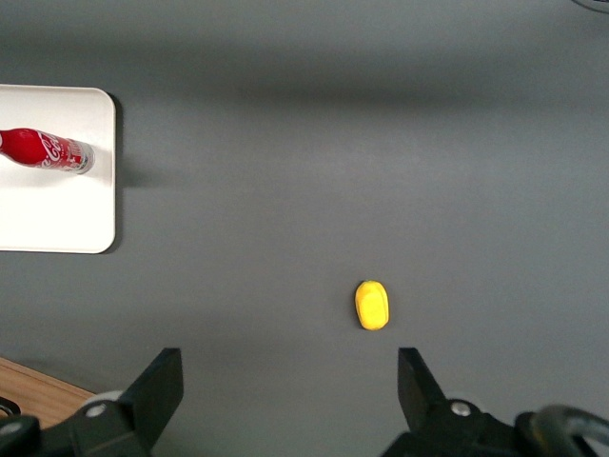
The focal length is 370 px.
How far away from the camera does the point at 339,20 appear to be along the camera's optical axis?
1.930 ft

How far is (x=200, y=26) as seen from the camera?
586mm

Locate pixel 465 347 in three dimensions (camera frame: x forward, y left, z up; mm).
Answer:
(624, -268, -203)

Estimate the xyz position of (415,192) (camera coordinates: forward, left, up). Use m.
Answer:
(0.607, -0.176, 0.060)

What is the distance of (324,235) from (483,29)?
425 mm

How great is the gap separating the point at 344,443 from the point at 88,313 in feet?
1.607

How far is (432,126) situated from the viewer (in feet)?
1.971

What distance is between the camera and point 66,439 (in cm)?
9.2

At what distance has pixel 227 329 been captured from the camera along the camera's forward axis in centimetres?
61.6

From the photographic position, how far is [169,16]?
0.584 m

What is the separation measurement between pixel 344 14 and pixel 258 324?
1.728 feet

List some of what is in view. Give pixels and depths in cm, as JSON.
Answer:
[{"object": "coke bottle", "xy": [47, 151], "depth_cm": 49.1}, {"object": "tray", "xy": [57, 210], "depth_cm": 60.0}]

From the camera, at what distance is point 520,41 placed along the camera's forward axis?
595 mm

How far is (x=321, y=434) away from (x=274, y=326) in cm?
20.8

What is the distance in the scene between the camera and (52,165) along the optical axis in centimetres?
51.3
